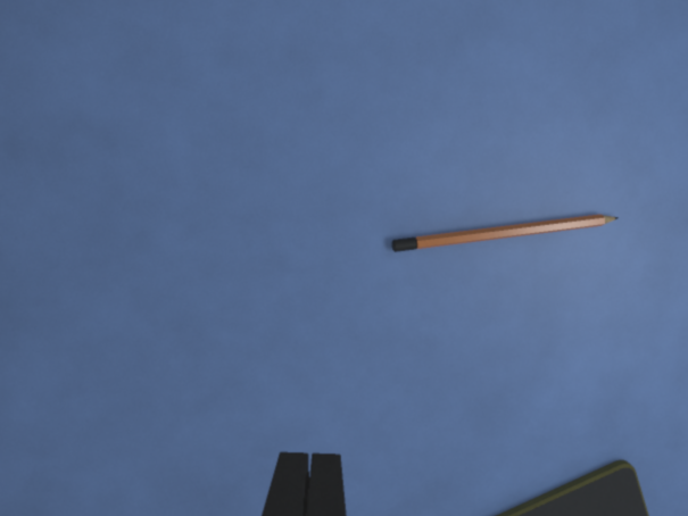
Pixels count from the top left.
Work out how far pixel x=8, y=183 is from the camera's viewpoint. Reply in plain English. Close to 31.7cm.
Work out how far the pencil at x=499, y=232 is from the camera's viewpoint. Reply in plain English. It's about 35.7cm away.
Distance of pixel x=408, y=499 from the lens? Reply in plain English. 39.9cm, roughly.
Determine the distance from pixel x=8, y=183 to the pencil at x=499, y=232. Reply in plain English. That's roughly 27.8cm.
